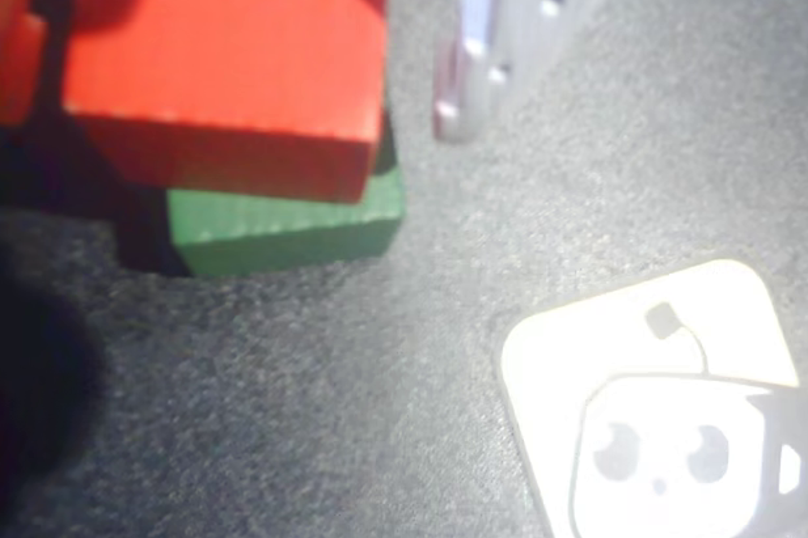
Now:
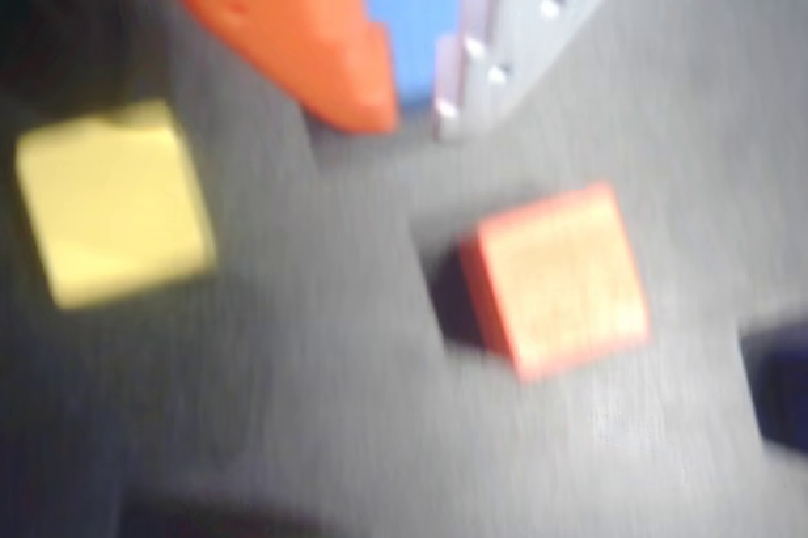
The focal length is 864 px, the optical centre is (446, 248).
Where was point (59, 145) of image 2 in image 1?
out of view
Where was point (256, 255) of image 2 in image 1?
out of view
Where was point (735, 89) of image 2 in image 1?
out of view
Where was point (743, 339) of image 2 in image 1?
out of view
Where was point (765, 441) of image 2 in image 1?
out of view
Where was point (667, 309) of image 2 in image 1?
out of view
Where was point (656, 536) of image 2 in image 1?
[751, 95]
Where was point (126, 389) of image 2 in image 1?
out of view
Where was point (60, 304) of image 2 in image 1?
out of view
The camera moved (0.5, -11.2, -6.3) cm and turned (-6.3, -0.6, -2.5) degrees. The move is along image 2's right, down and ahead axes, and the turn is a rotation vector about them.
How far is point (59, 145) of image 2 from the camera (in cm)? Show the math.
Same point in image 1: out of view, so can't triangulate
Depth ≈ 16.6 cm
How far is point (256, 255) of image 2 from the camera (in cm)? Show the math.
Same point in image 1: out of view, so can't triangulate
Depth ≈ 19.9 cm
